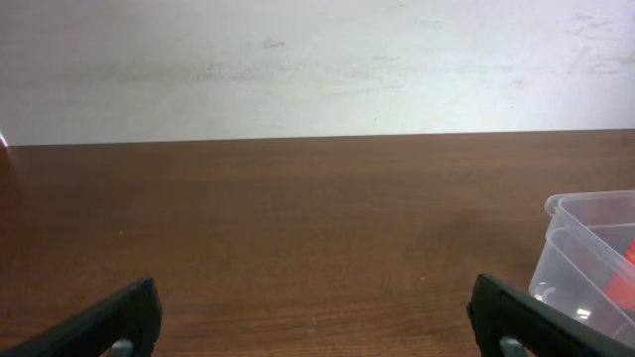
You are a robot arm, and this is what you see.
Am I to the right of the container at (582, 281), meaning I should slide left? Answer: no
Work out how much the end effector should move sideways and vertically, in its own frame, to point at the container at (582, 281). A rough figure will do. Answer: right by 20 cm; down by 10 cm
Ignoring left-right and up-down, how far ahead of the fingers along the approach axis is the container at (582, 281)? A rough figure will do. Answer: about 11 cm
